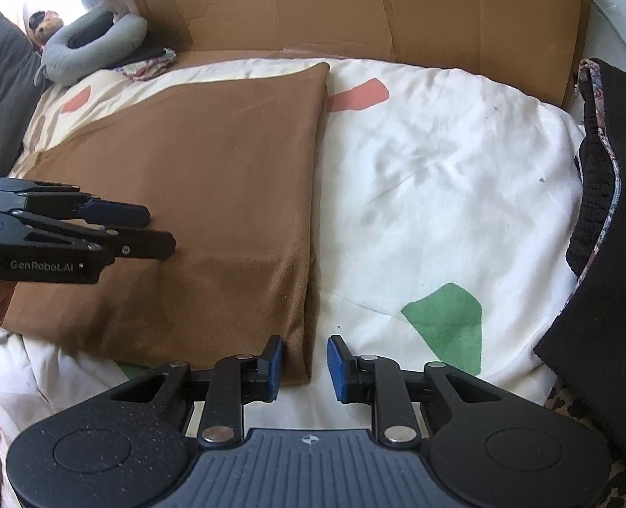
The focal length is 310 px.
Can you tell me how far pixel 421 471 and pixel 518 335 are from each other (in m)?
0.135

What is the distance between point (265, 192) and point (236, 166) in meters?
0.045

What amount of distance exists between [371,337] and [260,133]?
193 mm

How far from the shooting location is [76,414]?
0.155ft

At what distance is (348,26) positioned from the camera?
34.5 centimetres

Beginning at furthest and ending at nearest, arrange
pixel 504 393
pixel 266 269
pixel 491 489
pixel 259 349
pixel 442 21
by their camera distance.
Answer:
pixel 442 21, pixel 266 269, pixel 259 349, pixel 504 393, pixel 491 489

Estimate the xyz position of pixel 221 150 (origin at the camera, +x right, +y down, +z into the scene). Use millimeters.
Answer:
(-80, -91, 254)

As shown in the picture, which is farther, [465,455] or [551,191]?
[551,191]

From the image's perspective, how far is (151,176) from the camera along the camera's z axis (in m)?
0.262

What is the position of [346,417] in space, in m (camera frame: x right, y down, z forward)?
(0.016, 0.076, 0.131)

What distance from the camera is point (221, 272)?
0.182 meters

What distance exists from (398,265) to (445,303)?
0.118 feet

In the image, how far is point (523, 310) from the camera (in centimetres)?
14.5

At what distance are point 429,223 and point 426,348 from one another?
81 mm

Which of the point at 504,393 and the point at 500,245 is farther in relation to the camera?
the point at 500,245

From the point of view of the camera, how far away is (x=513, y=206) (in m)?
0.183

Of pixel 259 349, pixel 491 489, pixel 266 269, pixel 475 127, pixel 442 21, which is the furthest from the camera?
pixel 442 21

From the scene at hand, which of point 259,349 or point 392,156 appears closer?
point 259,349

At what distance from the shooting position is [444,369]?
0.082 meters

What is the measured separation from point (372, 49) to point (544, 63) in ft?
0.757

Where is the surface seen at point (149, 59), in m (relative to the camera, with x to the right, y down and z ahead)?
(-0.345, -0.419, 0.499)

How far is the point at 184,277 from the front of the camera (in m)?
0.187

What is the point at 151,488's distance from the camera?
34 millimetres
